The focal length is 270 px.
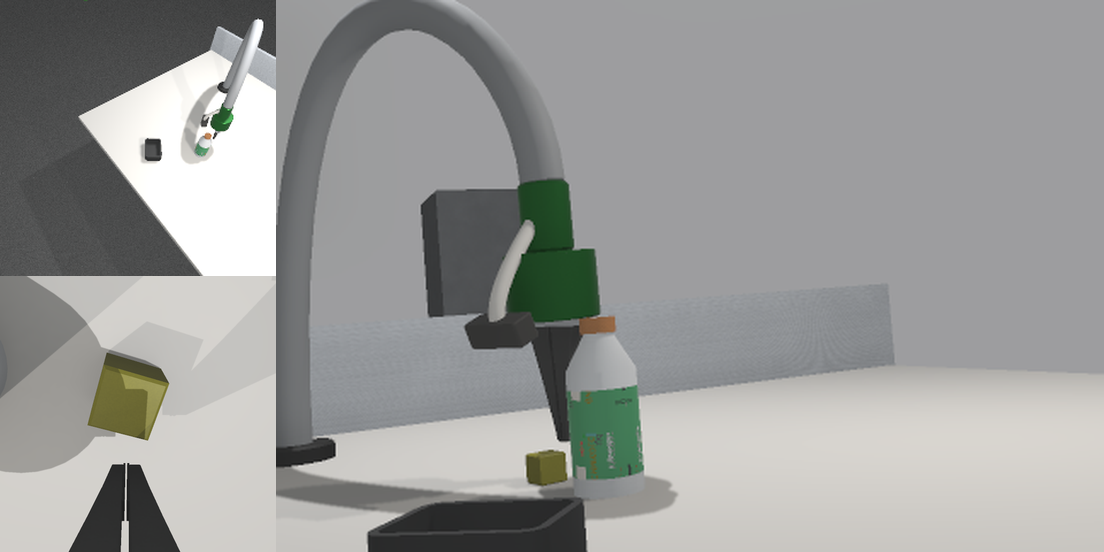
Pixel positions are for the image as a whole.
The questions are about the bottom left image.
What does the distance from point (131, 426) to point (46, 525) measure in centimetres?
9.6

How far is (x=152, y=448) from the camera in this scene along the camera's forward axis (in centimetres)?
14.5

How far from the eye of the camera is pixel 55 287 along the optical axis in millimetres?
112

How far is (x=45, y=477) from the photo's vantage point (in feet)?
0.49

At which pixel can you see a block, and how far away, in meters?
(128, 397), 0.105 meters

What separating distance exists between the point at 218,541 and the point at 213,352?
0.12 metres

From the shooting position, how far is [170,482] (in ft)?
0.51

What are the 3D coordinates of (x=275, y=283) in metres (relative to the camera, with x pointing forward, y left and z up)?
(0.117, -0.058, 0.055)

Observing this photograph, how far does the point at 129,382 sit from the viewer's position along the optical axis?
0.10 m

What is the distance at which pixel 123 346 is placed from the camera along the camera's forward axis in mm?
123

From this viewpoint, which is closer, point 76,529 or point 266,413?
point 266,413

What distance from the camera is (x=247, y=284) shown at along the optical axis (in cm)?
11.6

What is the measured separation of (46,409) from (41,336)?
0.04 m

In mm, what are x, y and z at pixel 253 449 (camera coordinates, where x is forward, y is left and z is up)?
(149, -63, -20)

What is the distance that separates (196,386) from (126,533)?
0.10 m

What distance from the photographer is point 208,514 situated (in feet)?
0.54
